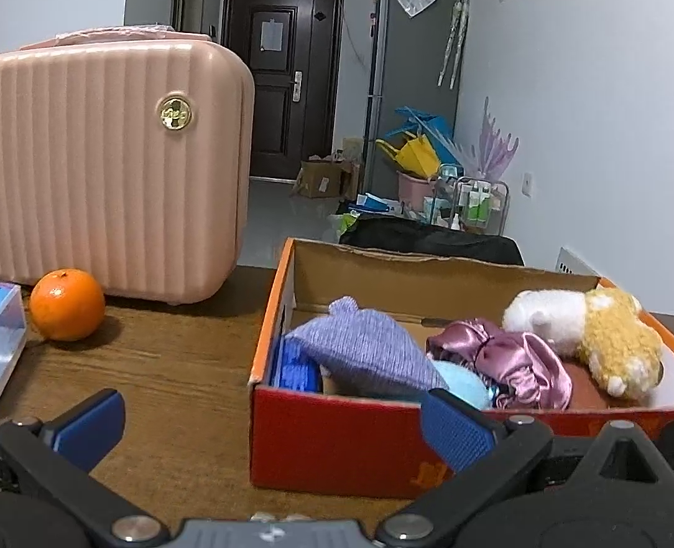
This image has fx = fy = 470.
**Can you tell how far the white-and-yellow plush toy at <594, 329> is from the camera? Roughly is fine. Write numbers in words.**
three hundred four millimetres

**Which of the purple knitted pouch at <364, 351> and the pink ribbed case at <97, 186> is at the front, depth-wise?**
the purple knitted pouch

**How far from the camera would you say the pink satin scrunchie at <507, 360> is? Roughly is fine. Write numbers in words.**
two hundred eighty-five millimetres

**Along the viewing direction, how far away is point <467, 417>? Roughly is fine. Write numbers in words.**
one hundred sixteen millimetres

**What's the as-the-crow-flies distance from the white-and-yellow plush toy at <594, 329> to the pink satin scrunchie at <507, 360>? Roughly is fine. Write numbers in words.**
eighty-three millimetres

